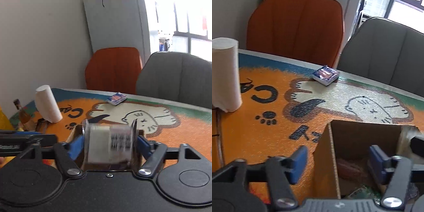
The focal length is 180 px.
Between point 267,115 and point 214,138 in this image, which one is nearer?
point 214,138

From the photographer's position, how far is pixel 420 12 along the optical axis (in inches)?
97.40

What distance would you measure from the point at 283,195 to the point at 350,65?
62.6cm

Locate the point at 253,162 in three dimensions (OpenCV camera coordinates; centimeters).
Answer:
(-11.0, 9.4, 28.5)

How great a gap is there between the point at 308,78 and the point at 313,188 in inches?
12.02

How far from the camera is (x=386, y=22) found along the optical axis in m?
0.63

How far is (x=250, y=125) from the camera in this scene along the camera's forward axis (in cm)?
34.2

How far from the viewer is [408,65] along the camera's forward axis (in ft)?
2.20

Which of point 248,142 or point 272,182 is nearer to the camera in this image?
point 272,182

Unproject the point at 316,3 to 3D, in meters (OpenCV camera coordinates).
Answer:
(-0.021, -0.478, 0.767)

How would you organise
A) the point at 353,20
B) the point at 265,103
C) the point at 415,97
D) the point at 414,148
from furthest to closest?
the point at 353,20, the point at 415,97, the point at 265,103, the point at 414,148

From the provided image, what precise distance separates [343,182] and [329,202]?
23.7 centimetres

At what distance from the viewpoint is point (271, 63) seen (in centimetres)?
51.4

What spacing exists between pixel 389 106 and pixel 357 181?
258mm

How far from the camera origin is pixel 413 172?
86 mm

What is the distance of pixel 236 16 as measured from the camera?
762 millimetres

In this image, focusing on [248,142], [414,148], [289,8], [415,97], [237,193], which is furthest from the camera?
[289,8]

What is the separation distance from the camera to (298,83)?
0.47m

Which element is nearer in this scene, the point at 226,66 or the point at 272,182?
the point at 272,182

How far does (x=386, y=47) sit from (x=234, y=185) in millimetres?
716

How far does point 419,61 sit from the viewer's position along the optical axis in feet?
2.13

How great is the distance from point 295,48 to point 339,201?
2.812ft

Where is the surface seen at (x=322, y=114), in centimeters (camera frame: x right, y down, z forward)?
(0.8, 1.9, 40.0)
